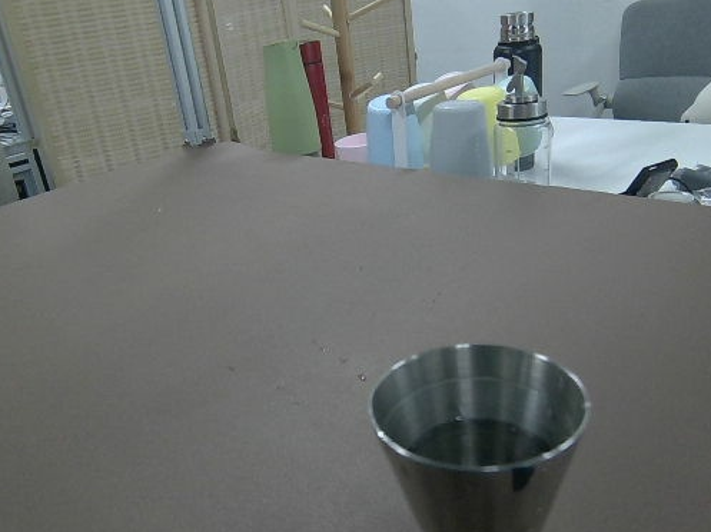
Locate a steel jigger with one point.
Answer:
[482, 462]

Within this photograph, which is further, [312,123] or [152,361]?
[312,123]

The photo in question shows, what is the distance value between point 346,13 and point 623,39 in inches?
59.12

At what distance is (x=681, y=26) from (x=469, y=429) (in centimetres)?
223.8

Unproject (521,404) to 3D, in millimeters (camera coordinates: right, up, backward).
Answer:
(40, -34, -161)

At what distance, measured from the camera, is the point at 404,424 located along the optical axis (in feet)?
0.530

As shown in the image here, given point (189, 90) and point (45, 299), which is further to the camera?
point (189, 90)

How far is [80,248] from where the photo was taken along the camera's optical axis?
2.043 feet

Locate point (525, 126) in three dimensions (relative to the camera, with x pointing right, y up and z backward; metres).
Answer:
(0.174, 0.143, -0.684)

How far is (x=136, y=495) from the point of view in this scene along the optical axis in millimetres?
300

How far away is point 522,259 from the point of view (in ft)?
1.588

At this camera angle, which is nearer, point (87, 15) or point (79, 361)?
point (79, 361)

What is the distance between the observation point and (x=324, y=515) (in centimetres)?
27.5

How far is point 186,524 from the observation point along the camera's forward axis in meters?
0.280

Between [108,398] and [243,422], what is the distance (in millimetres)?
90

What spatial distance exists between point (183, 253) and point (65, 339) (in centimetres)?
14.9

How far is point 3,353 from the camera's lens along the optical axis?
44.3 centimetres

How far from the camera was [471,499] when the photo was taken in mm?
133
